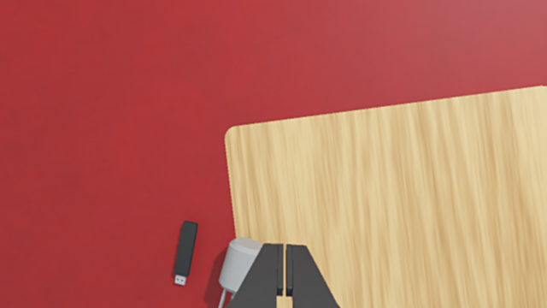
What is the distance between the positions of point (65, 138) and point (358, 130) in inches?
9.35

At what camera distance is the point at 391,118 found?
0.275 metres

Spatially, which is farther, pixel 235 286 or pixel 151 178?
pixel 151 178

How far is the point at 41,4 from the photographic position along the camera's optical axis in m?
0.314

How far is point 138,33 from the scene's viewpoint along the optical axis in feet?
0.992

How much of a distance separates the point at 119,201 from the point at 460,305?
0.270m

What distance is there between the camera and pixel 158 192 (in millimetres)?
301

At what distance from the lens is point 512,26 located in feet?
0.864

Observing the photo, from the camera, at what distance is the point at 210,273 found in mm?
295

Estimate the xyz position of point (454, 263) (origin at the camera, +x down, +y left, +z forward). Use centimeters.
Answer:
(7.8, -12.9, 26.9)

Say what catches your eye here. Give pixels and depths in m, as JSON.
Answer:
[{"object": "plug", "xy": [238, 264], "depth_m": 0.261}]

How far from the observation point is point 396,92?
0.275m

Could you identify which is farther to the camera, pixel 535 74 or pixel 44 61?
pixel 44 61

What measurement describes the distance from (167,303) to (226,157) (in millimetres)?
126

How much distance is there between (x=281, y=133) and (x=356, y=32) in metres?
0.093

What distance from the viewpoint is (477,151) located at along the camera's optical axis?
0.267 metres

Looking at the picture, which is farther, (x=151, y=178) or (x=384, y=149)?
(x=151, y=178)

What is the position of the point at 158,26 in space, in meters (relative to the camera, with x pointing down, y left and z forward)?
(-0.101, 0.092, 0.300)
